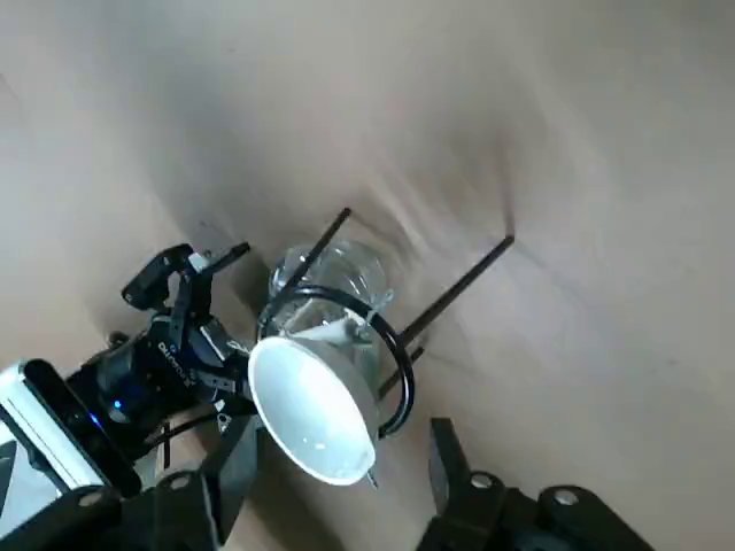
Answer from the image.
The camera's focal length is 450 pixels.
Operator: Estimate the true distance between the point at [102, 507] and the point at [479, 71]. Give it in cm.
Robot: Approximately 24.7 centimeters.
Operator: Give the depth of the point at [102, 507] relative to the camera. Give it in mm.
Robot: Approximately 96 millimeters.
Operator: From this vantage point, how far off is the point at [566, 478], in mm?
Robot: Approximately 320 millimeters.
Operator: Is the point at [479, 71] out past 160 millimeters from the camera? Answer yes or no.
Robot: Yes.
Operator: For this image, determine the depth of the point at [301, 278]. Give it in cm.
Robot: Approximately 32.1 centimeters.
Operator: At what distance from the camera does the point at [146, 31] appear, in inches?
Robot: Approximately 12.6 inches.
